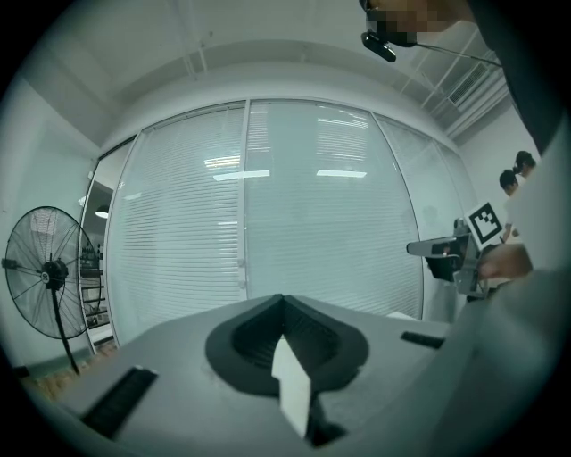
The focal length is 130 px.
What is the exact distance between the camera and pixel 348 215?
0.676 metres

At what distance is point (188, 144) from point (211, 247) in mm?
731

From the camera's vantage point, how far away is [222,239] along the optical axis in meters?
0.596

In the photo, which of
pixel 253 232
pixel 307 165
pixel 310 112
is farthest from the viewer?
pixel 310 112

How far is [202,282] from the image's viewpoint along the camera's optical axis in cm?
54.7

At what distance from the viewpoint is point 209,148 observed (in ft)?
2.289

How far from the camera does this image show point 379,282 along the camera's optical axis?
0.621 meters

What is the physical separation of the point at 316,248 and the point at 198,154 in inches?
34.60

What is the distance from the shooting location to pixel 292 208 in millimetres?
655

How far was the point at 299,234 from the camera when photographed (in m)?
0.632

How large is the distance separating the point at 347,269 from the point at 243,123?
1.087 m

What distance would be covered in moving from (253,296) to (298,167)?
69.6 centimetres

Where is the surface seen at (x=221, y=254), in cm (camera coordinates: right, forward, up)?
(-29.9, 58.1, -12.4)

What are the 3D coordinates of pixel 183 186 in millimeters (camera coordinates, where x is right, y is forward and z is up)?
(-581, 633, 231)

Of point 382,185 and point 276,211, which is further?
point 382,185

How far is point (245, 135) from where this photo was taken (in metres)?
0.725

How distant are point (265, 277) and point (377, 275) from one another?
0.593 meters

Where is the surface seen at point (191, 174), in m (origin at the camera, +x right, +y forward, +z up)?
(-0.549, 0.653, 0.309)

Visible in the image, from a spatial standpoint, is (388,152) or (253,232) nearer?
(253,232)

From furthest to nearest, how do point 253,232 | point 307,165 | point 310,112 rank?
point 310,112 > point 307,165 > point 253,232

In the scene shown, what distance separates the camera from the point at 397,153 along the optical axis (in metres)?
0.859

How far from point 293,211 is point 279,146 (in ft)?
1.357
